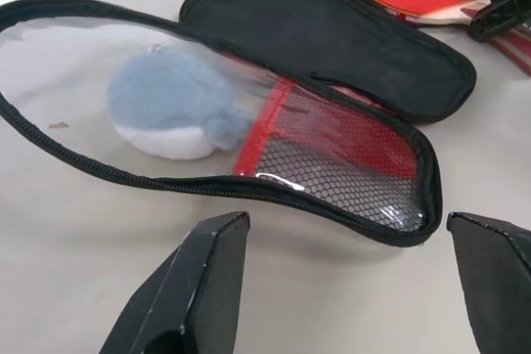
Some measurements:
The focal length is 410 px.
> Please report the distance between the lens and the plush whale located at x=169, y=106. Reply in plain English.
Relative to the camera, the plush whale located at x=169, y=106 sits at a depth of 22.5 cm.
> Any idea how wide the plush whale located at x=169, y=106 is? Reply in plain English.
Measured across, the plush whale located at x=169, y=106 comes to 8.0 cm.
